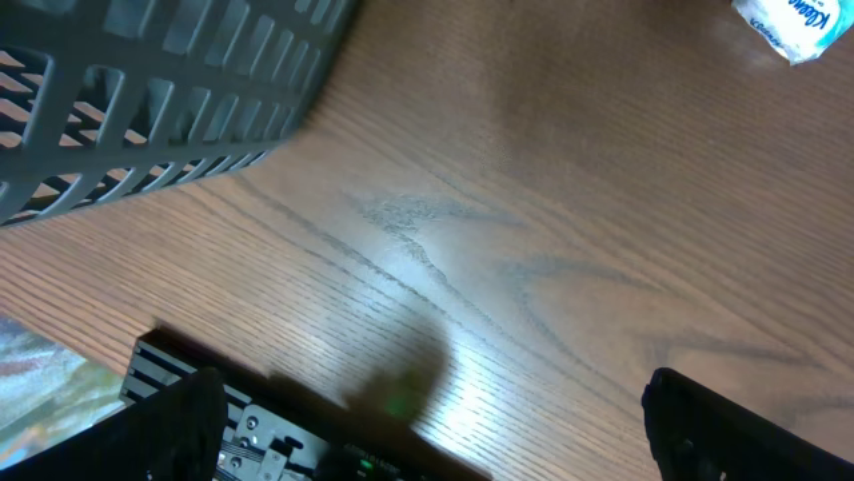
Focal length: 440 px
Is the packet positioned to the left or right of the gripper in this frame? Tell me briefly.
Pretty sure it's right.

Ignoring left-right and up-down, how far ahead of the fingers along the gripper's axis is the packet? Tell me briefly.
7.5 inches forward.

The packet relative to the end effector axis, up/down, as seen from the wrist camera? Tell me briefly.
2.9 inches up.

